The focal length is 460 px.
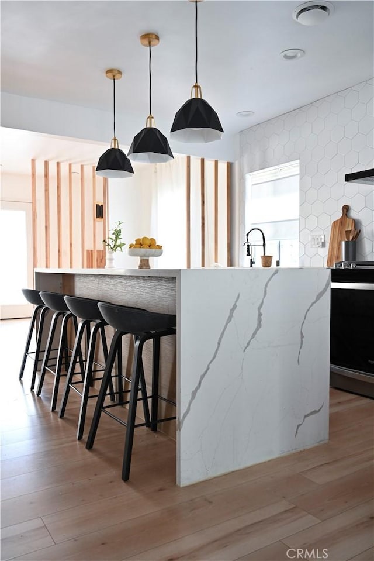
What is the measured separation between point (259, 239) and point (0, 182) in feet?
17.9

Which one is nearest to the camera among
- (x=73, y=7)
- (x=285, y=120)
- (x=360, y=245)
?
(x=73, y=7)

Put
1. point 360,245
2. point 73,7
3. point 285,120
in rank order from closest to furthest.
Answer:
point 73,7, point 360,245, point 285,120

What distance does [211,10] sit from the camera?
2.92m

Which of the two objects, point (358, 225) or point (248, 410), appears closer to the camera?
point (248, 410)

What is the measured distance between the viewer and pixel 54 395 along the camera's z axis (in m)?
3.00

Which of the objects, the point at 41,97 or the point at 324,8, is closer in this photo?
the point at 324,8

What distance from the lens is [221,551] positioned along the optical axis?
1520 mm

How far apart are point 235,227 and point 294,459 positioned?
12.5ft

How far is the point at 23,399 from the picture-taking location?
323cm

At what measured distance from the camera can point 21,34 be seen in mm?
3213

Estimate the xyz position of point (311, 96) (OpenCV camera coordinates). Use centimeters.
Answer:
(120, -176, 441)

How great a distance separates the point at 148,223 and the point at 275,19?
5.34 meters

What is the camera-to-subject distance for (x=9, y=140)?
5770mm

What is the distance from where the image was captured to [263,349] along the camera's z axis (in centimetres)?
223

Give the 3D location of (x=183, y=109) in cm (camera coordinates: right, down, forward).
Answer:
(-2, -101, 271)

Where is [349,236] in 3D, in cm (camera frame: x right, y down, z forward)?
(144, -40, 409)

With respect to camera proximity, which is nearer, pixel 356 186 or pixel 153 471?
pixel 153 471

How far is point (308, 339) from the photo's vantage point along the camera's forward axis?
7.84 feet

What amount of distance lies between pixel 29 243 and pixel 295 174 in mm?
5846

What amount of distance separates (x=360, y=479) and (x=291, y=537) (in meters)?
0.59

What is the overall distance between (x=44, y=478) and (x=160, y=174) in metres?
5.74

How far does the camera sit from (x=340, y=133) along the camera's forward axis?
425cm
